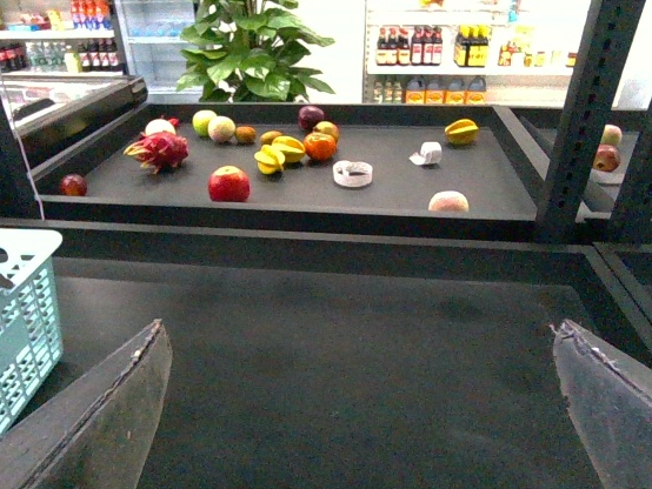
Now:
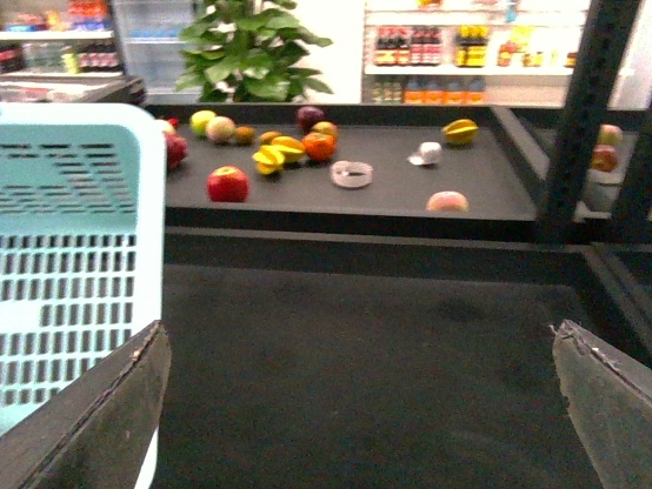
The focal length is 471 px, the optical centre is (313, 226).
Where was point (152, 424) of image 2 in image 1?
on the gripper
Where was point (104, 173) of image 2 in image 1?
moved
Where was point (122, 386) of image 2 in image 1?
on the gripper
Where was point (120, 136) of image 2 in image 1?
moved
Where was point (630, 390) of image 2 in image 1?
on the gripper
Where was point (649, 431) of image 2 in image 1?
on the gripper
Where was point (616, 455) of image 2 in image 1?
on the gripper
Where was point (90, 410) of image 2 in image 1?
on the gripper
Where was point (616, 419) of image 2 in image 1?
on the gripper
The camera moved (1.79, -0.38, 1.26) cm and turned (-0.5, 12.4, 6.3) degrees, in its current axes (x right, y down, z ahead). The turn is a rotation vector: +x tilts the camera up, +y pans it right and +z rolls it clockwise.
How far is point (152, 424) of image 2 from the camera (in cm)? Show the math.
In image 1: it moves with the camera, so can't triangulate
Estimated depth ≈ 9.1 cm
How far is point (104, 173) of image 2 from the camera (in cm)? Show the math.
In image 1: it moved, so can't triangulate
Estimated depth ≈ 41.2 cm
